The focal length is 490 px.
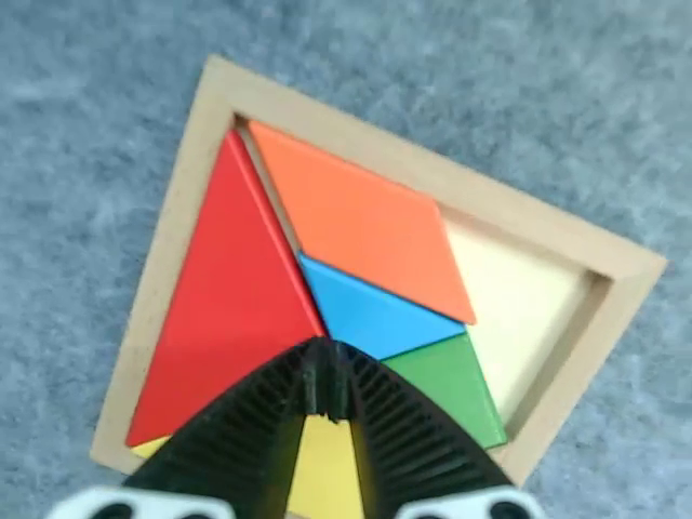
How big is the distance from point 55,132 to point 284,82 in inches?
2.40

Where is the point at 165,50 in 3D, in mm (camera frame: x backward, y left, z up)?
(-118, 47, 51)

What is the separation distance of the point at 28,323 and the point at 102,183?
5.0 cm

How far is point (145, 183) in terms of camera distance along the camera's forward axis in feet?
0.421

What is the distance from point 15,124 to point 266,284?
0.076 meters

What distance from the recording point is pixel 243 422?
0.308 ft

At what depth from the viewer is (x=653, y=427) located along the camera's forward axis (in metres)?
0.143

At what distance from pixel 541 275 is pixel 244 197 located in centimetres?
8.0

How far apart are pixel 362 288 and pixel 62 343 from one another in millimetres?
92

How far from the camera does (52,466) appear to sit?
0.516 ft

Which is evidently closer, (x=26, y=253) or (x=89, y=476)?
(x=26, y=253)

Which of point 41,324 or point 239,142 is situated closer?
point 239,142

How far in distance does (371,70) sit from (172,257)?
68mm

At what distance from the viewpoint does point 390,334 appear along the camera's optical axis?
128 millimetres

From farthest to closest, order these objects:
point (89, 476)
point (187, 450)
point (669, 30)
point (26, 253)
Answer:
point (89, 476) → point (26, 253) → point (669, 30) → point (187, 450)

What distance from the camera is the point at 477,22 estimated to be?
0.113 meters

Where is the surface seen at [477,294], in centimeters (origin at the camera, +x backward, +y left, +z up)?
(-13.3, -3.2, -0.9)

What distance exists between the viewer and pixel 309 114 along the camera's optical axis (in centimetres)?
11.3

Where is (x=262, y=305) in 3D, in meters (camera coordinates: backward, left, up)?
(-0.127, 0.025, -0.012)

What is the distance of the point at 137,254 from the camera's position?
0.442ft

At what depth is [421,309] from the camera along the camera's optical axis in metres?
0.126

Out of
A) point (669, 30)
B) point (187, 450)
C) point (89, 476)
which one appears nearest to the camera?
point (187, 450)
